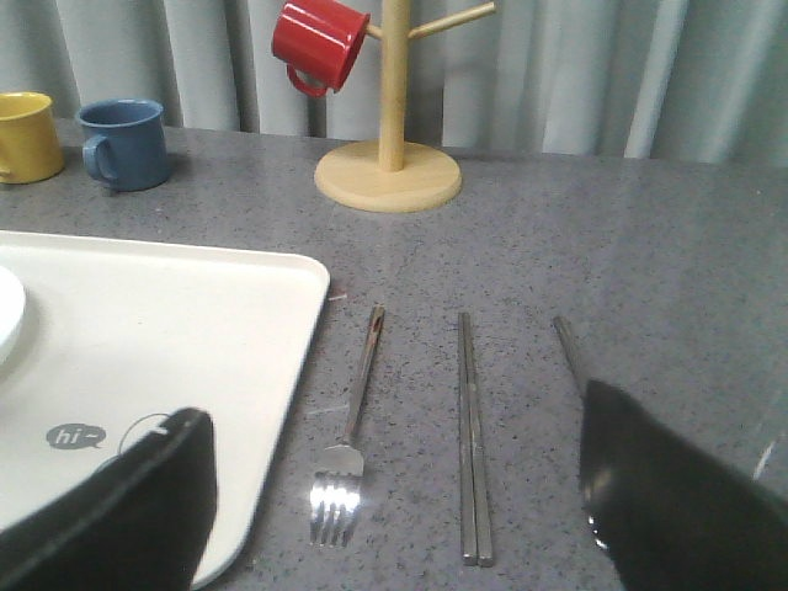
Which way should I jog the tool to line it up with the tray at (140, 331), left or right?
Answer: left
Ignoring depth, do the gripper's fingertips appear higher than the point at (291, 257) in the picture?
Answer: no
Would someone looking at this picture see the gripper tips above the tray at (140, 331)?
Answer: no
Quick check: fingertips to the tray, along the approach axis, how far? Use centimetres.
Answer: 26.9 cm
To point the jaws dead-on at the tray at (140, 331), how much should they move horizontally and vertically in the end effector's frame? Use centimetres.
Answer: left 17.1 cm; down 10.3 cm
